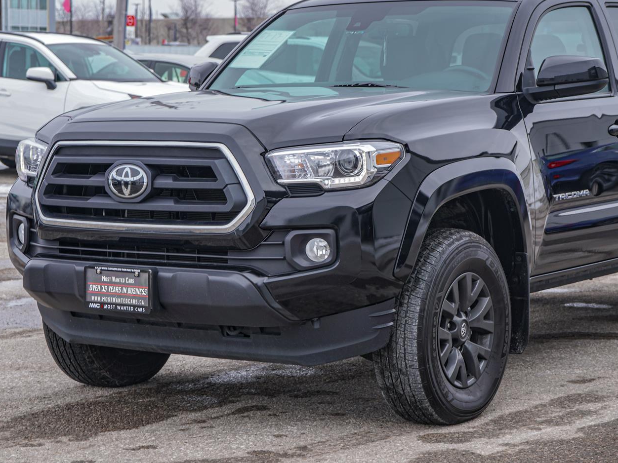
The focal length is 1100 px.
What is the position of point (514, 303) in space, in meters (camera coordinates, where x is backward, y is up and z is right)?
(-4.96, -0.32, 0.92)

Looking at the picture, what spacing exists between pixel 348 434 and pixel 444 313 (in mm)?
614

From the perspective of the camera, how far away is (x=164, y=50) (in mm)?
55703

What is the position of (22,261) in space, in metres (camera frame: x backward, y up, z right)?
(-4.60, -0.13, -1.20)

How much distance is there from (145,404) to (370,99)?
5.53 ft

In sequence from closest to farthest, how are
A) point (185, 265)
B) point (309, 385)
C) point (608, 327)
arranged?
point (185, 265) → point (309, 385) → point (608, 327)

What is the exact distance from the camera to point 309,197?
4.00 meters

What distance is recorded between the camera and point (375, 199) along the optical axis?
13.1 feet

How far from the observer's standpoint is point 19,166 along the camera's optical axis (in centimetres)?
491

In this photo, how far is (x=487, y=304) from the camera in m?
4.59

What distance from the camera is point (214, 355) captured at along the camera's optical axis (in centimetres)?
423

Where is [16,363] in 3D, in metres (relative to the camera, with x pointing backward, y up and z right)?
(-5.66, -0.68, -1.51)

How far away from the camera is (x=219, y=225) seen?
158 inches

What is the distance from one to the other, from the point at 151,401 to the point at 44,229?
101 centimetres

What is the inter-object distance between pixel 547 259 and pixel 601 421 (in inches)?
35.6

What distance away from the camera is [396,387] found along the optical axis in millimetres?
4304

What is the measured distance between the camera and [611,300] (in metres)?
7.66

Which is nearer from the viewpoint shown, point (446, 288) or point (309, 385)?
point (446, 288)

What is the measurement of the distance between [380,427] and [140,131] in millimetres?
1533

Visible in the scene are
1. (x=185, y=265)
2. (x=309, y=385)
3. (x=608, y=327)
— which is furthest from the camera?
(x=608, y=327)

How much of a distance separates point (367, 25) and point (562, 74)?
112cm

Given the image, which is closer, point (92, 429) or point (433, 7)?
point (92, 429)

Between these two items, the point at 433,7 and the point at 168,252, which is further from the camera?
the point at 433,7
